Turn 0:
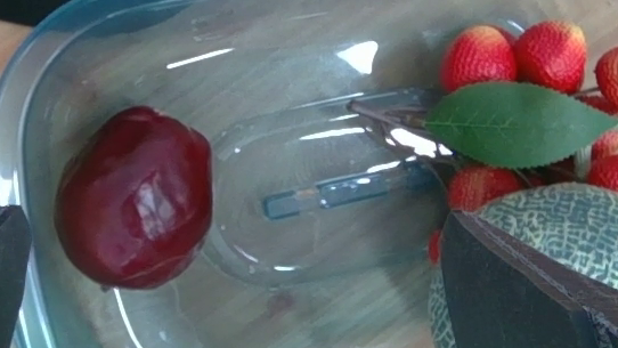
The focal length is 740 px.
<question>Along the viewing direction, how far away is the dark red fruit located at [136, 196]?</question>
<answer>Looks like 33.4 cm.</answer>
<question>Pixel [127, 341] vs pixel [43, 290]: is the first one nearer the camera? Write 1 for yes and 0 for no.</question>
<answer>0</answer>
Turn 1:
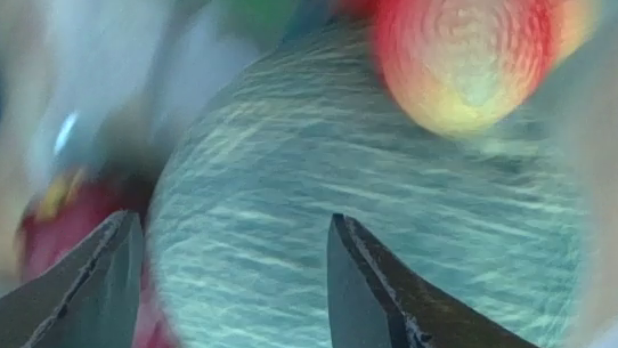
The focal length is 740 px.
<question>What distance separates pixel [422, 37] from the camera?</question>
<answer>That's 14.8 cm.</answer>
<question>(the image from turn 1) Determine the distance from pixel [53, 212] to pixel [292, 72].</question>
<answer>My estimate is 15.7 cm.</answer>
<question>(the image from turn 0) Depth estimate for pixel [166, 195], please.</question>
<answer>34.0 cm or so.</answer>
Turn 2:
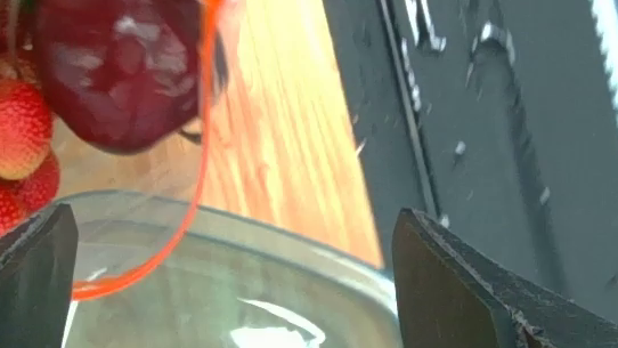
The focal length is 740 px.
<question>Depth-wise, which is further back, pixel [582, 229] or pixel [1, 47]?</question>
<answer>Pixel [582, 229] is further away.</answer>
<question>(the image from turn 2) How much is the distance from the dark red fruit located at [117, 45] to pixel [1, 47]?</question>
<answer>My estimate is 5.3 cm.</answer>
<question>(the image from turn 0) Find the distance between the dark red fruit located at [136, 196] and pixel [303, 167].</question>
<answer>That's roughly 11.9 cm.</answer>
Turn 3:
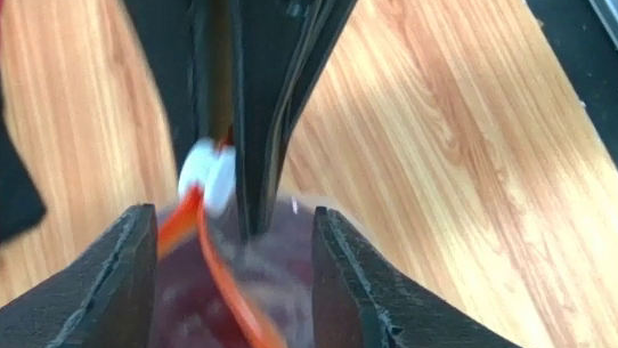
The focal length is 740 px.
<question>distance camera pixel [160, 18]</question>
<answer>The depth is 15.4 cm.</answer>
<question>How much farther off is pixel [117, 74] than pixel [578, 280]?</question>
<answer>Depth difference is 9.9 cm.</answer>
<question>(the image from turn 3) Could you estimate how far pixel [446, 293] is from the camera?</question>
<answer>About 41.1 cm.</answer>
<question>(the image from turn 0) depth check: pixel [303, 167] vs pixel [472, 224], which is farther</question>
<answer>Pixel [303, 167] is the more distant one.</answer>
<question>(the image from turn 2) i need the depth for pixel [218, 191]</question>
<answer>I'd estimate 43.8 cm.</answer>
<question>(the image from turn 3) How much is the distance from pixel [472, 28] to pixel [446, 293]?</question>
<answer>About 16.3 cm.</answer>
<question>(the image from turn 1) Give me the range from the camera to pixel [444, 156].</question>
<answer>The camera is 16.7 cm from pixel [444, 156].</answer>
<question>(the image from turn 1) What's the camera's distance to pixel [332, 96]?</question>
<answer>Pixel [332, 96] sits about 16.7 cm away.</answer>
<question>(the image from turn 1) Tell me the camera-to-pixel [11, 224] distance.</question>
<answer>That's 37.5 cm.</answer>
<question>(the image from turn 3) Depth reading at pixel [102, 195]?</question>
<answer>It's roughly 47.1 cm from the lens.</answer>
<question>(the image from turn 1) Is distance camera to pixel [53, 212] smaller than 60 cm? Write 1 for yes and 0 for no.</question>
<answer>1</answer>
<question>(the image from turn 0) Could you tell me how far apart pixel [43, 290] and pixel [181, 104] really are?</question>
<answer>I'd say 12.9 cm.</answer>
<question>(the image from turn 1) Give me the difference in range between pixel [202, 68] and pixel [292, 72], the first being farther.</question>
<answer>Pixel [202, 68] is farther by 12.2 cm.</answer>
